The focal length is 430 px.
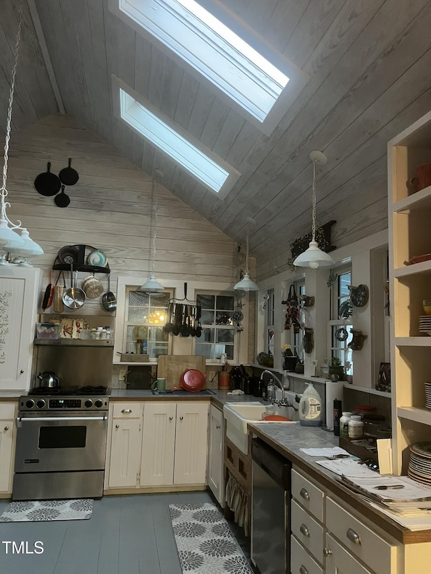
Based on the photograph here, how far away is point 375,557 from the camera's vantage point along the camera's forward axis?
1438mm

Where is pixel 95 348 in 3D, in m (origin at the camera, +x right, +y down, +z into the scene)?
(-1.28, 0.66, 4.61)

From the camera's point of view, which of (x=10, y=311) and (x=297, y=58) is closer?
(x=297, y=58)

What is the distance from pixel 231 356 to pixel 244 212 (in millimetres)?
1806

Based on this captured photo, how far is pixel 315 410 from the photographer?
2936 millimetres

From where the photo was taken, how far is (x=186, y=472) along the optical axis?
4105 millimetres

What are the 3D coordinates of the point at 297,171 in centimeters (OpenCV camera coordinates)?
(57, -80, 299)

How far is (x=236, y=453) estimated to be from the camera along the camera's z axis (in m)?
3.24

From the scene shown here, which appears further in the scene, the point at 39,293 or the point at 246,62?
the point at 39,293

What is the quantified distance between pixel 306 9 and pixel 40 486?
4035 millimetres

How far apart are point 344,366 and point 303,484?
51.1 inches

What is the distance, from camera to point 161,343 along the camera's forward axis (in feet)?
15.9

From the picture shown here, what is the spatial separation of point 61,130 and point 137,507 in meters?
3.95

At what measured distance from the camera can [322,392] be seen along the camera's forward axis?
3219 mm

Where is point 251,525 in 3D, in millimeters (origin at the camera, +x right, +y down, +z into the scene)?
(231, 1528, 2752)

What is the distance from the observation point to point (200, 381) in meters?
4.61

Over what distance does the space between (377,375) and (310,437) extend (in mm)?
569

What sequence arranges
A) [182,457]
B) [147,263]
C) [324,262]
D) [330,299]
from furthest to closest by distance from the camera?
[147,263] → [182,457] → [330,299] → [324,262]

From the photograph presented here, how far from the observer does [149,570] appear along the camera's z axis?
8.94 ft

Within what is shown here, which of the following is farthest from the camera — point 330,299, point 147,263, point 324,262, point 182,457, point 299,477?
point 147,263

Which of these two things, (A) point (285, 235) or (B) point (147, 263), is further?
(B) point (147, 263)

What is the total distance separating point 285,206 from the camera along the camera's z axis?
139 inches

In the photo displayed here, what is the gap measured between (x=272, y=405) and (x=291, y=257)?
1306 mm
